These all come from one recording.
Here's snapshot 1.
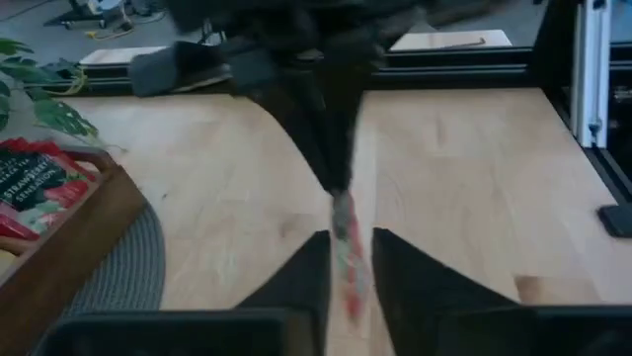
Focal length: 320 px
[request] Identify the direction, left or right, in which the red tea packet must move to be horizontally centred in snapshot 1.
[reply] right
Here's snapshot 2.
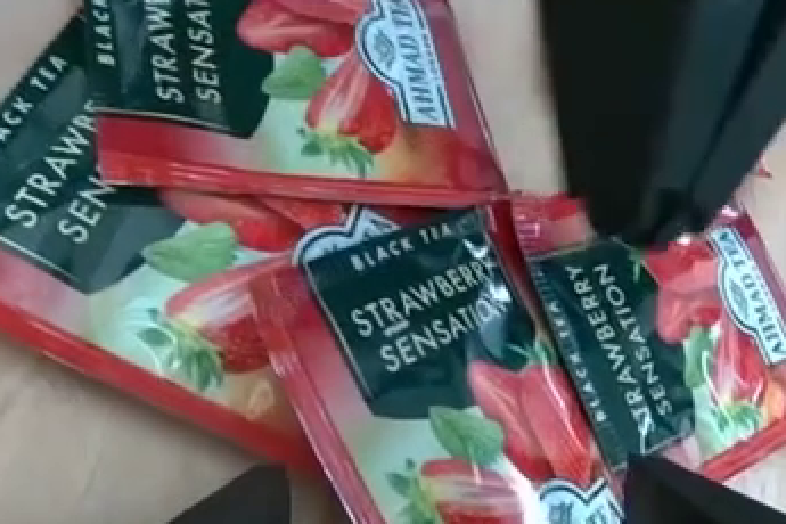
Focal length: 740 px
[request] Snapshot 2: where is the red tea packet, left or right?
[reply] right
